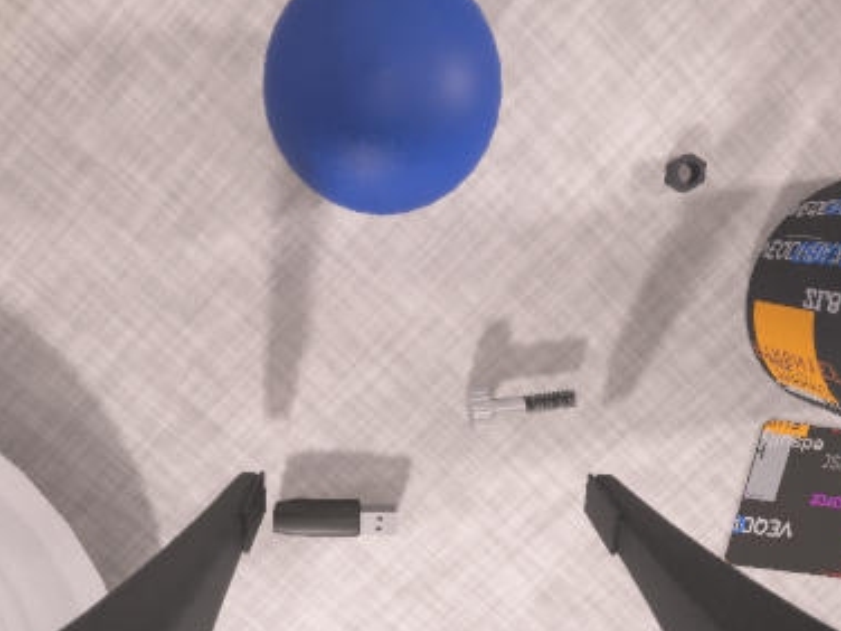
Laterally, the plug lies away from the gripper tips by 2.9 cm left.
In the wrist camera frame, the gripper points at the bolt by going up.
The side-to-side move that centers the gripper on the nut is 8.1 cm right.
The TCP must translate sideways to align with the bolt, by 2.6 cm right.
